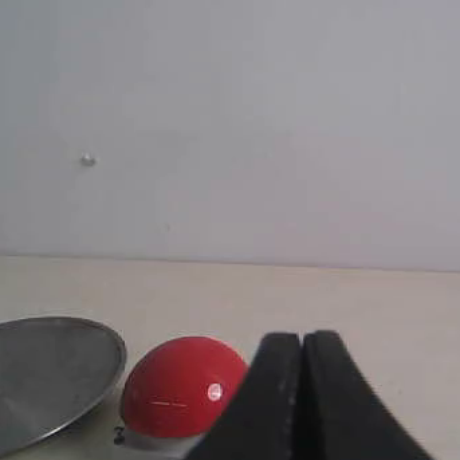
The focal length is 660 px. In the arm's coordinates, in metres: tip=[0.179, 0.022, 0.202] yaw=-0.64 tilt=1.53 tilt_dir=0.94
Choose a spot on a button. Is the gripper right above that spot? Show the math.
Button: pixel (183, 388)
Going straight down, the gripper lands: below the picture
Error right in the picture ~ -0.089 m
Error up in the picture ~ 0.262 m
Picture right, in the arm's axes = (cos(yaw), sin(yaw)) = (cos(-0.64), sin(-0.64)) = (0.802, -0.597)
Picture up, in the arm's axes = (-sin(yaw), cos(yaw)) = (0.597, 0.802)
Move = error right * picture right + error up * picture up = -0.089 * (0.802, -0.597) + 0.262 * (0.597, 0.802) = (0.085, 0.263) m
Goal = tip + move = (0.179, 0.022) + (0.085, 0.263) = (0.264, 0.285) m
Distance to move = sqrt(0.085**2 + 0.263**2) = 0.276 m
Lined up (within 0.02 m)? 0.276 >= 0.02, so no
